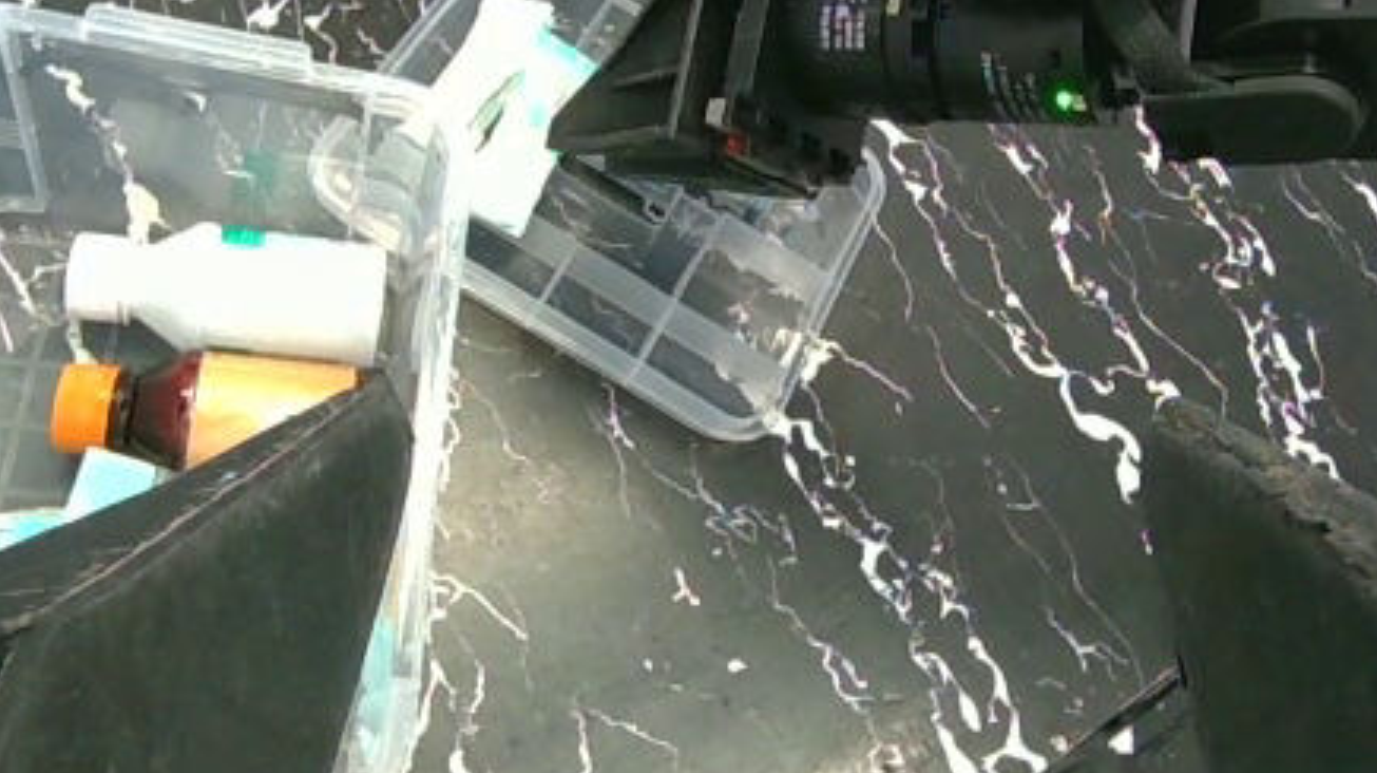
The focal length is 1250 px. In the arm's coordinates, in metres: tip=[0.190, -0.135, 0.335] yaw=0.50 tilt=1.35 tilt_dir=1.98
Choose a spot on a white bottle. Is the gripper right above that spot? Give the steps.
White bottle: at (216, 289)
Going straight down, the gripper lands at: (393, 709)
Gap right in the picture: about -0.081 m
Gap up in the picture: about 0.122 m
Picture right, in the arm's axes = (cos(yaw), sin(yaw)) = (cos(0.50), sin(0.50)) = (0.878, 0.479)
Picture up, in the arm's axes = (-sin(yaw), cos(yaw)) = (-0.479, 0.878)
Move = gap right * picture right + gap up * picture up = -0.081 * (0.878, 0.479) + 0.122 * (-0.479, 0.878) = (-0.130, 0.068) m
Target = tip + move = (0.190, -0.135) + (-0.130, 0.068) = (0.060, -0.067) m
Distance to move = sqrt((-0.130)^2 + 0.068^2) = 0.147 m
Lined up (within 0.02 m)? 0.147 >= 0.02, so no
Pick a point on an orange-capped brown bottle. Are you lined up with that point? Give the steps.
Orange-capped brown bottle: at (188, 410)
Going straight down, the gripper lands at: (393, 709)
Gap right in the picture: about -0.080 m
Gap up in the picture: about 0.080 m
Picture right, in the arm's axes = (cos(yaw), sin(yaw)) = (cos(0.50), sin(0.50)) = (0.878, 0.479)
Picture up, in the arm's axes = (-sin(yaw), cos(yaw)) = (-0.479, 0.878)
Move = gap right * picture right + gap up * picture up = -0.080 * (0.878, 0.479) + 0.080 * (-0.479, 0.878) = (-0.109, 0.032) m
Target = tip + move = (0.190, -0.135) + (-0.109, 0.032) = (0.081, -0.103) m
Distance to move = sqrt((-0.109)^2 + 0.032^2) = 0.114 m
Lined up (within 0.02 m)? 0.114 >= 0.02, so no
